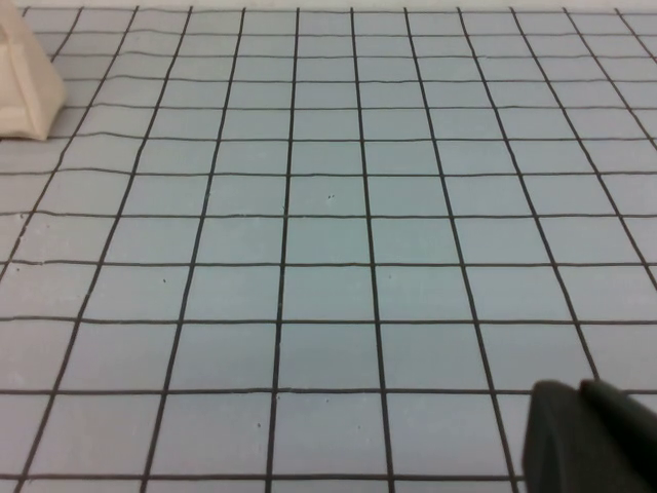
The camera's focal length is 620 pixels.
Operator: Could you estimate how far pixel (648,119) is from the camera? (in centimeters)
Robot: 49.2 cm
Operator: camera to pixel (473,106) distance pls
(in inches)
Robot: 19.1 in
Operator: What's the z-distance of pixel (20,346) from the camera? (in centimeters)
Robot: 30.2 cm
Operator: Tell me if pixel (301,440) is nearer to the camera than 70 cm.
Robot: yes
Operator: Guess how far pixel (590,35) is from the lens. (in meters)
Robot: 0.586 m
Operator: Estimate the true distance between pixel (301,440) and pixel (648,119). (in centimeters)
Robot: 39.1 cm
